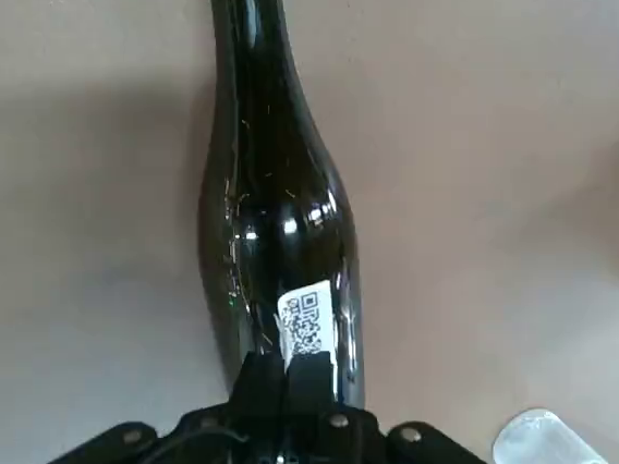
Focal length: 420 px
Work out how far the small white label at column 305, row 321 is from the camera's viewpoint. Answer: 20.1 cm
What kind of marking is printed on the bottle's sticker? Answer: A QR code
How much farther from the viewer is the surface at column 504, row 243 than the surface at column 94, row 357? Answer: 8.6 cm
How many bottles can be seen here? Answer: There is one bottle.
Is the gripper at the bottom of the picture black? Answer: Yes, it's black.
